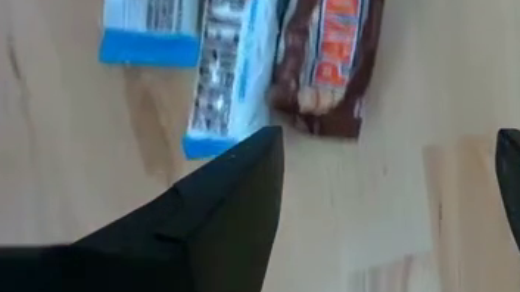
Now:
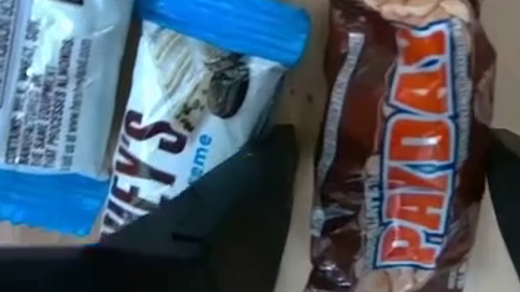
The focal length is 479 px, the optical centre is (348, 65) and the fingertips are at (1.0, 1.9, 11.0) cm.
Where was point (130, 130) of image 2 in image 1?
[211, 2]
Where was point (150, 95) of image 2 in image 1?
out of view
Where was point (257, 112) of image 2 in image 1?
out of view
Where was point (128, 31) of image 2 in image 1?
out of view
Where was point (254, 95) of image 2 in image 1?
out of view
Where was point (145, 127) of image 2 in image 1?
out of view
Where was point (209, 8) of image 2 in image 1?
out of view
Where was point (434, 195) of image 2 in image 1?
[347, 40]
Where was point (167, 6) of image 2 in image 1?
out of view
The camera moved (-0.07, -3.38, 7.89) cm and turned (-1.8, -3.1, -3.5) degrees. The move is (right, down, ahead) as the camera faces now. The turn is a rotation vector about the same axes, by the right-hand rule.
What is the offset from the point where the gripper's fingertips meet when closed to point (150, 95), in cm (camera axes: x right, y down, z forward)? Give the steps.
Match in image 1: out of view, so can't triangulate
Depth by eye ≈ 9.0 cm
Right of the camera = (x − centre x) × depth ÷ focal length = (150 − 348) × 9.0 ÷ 479 = -3.7 cm
Down from the camera = (y − centre y) × depth ÷ focal length = (95 − 65) × 9.0 ÷ 479 = 0.6 cm
From the fingertips = (right, down, depth) − fingertips = (-3.7, 0.6, 9.0) − (1.0, 1.9, 11.0) = (-4.7, -1.3, -2.0) cm
Would closing now pinch that exact spot? no
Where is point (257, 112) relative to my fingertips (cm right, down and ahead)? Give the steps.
Match in image 1: out of view, so can't triangulate
Depth by eye ≈ 9.3 cm
Right of the camera = (x − centre x) × depth ÷ focal length = (257 − 348) × 9.3 ÷ 479 = -1.8 cm
Down from the camera = (y − centre y) × depth ÷ focal length = (112 − 65) × 9.3 ÷ 479 = 0.9 cm
From the fingertips = (right, down, depth) − fingertips = (-1.8, 0.9, 9.3) − (1.0, 1.9, 11.0) = (-2.8, -1.0, -1.7) cm
Would closing now pinch that exact spot? maybe
